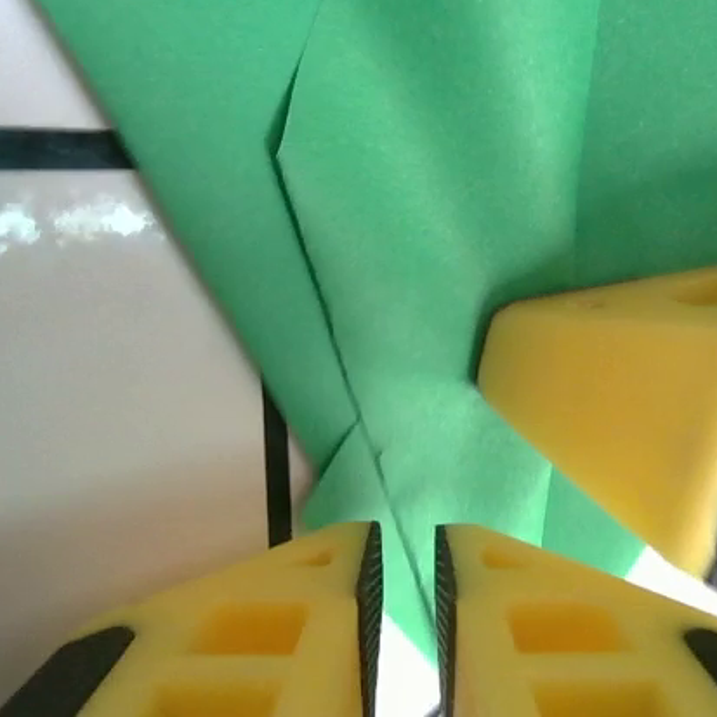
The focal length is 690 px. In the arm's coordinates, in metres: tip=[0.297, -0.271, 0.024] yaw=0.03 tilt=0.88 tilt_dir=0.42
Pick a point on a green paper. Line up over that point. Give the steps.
Green paper: at (566, 84)
Going straight down, the gripper lands at: (356, 530)
Gap right in the picture ≈ 0.023 m
Gap up in the picture ≈ 0.063 m
Picture right, in the arm's axes = (cos(yaw), sin(yaw)) = (cos(0.03), sin(0.03)) = (1.000, 0.030)
Picture up, in the arm's axes = (-sin(yaw), cos(yaw)) = (-0.030, 1.000)
Move = gap right × picture right + gap up × picture up = 0.023 × (1.000, 0.030) + 0.063 × (-0.030, 1.000) = (0.021, 0.064) m
New position = tip + move = (0.297, -0.271) + (0.021, 0.064) = (0.318, -0.207) m
Distance to move = √(0.021² + 0.064²) = 0.067 m
Already lined up (within 0.02 m)? 0.067 ≥ 0.02, so no
